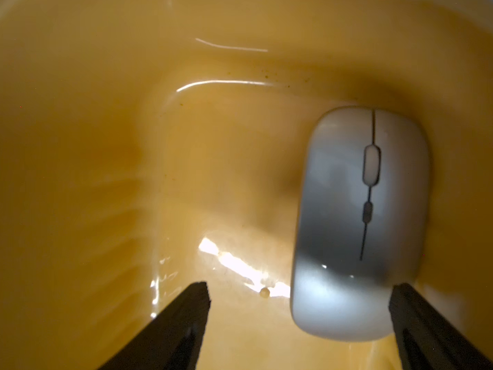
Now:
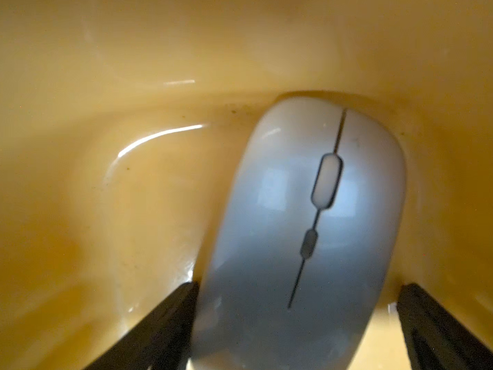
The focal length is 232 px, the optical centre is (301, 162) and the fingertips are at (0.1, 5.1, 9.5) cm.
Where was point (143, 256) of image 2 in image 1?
[179, 173]
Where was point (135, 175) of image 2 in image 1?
[186, 111]
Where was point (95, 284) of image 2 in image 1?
[143, 183]
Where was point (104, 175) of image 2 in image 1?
[163, 104]
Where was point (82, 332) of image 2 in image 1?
[127, 215]
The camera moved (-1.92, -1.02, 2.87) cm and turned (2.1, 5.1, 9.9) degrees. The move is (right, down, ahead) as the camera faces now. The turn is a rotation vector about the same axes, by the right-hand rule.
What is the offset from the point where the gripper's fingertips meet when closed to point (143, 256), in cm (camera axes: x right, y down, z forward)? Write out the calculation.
Same point in image 1: (179, 173)
Lens distortion: small, but non-square pixels can throw off triangulation
Depth by eye ≈ 9.0 cm
Right of the camera ≈ -6.1 cm
Down from the camera ≈ 3.4 cm
Offset = (right, down, depth) - fingertips = (-6.1, 3.4, 9.0) - (0.1, 5.1, 9.5) = (-6.2, -1.7, -0.5) cm
Between the fingers? no
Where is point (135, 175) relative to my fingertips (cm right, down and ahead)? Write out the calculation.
Same point in image 1: (186, 111)
Lens distortion: small, but non-square pixels can throw off triangulation
Depth by eye ≈ 8.4 cm
Right of the camera = (x - centre x) * depth / focal length = (135 - 301) * 8.4 / 232 = -6.0 cm
Down from the camera = (y - centre y) * depth / focal length = (175 - 162) * 8.4 / 232 = 0.5 cm
Offset = (right, down, depth) - fingertips = (-6.0, 0.5, 8.4) - (0.1, 5.1, 9.5) = (-6.1, -4.6, -1.1) cm
Between the fingers? no
